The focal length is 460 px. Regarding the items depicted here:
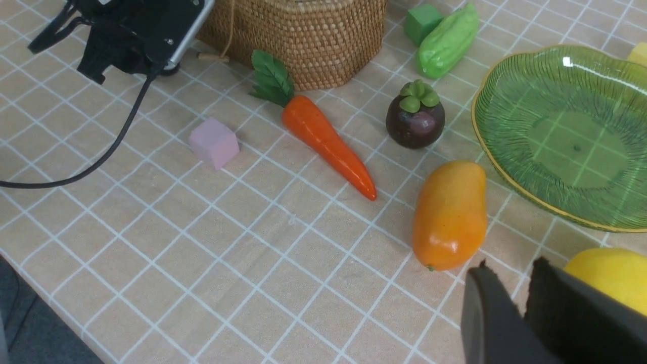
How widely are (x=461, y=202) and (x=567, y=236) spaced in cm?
12.9

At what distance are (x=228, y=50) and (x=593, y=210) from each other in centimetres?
45.5

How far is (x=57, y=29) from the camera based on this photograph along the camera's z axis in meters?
0.427

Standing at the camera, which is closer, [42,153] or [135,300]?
[135,300]

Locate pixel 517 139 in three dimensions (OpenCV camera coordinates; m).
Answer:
(0.207, -0.058, 0.519)

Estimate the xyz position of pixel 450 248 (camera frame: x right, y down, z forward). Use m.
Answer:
(0.102, 0.050, 0.398)

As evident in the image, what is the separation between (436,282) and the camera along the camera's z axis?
42.8 cm

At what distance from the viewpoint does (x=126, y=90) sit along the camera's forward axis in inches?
22.04

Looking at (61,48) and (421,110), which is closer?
(421,110)

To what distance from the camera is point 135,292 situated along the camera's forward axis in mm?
422

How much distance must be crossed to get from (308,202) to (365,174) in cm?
6.7

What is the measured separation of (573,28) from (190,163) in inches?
21.05

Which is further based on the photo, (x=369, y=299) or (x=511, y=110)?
(x=511, y=110)

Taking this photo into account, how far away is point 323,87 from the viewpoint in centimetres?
55.8

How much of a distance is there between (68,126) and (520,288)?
51.4 cm

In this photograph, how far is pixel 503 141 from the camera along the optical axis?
1.694 feet

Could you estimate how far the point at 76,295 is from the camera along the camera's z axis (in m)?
0.421

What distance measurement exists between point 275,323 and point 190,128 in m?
0.250

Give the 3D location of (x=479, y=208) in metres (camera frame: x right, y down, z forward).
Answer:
(0.133, 0.016, 0.419)

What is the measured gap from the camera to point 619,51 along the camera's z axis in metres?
0.601

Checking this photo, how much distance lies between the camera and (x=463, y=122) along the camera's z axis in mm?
534
